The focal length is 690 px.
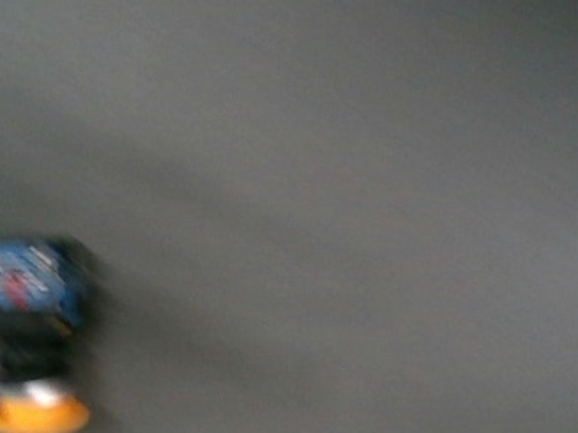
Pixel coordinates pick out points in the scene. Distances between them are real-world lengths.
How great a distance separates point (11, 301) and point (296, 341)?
0.382 feet

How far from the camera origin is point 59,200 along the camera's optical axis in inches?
11.44

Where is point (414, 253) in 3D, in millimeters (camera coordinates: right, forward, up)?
(52, 282, -16)

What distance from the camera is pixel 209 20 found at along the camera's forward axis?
27.9 centimetres

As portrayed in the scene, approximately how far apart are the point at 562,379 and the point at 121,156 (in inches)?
8.17

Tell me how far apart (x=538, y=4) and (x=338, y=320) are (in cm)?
14.6

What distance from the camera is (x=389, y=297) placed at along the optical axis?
0.934ft

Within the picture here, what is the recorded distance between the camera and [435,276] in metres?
0.28

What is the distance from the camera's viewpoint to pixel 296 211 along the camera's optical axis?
0.932 feet

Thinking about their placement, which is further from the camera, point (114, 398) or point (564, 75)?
point (114, 398)

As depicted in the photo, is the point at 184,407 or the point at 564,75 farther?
the point at 184,407

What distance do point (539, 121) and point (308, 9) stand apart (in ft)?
0.33

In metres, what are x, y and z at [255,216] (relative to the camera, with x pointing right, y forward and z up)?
(-0.014, 0.286, 0.000)

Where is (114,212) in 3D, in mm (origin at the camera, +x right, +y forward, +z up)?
(-74, 289, 1)

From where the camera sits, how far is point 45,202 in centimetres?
29.1

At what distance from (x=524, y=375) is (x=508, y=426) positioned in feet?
0.08

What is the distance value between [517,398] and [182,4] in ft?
0.70

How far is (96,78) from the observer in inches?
11.21

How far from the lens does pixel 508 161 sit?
0.906ft

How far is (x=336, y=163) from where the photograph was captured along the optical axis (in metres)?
0.28
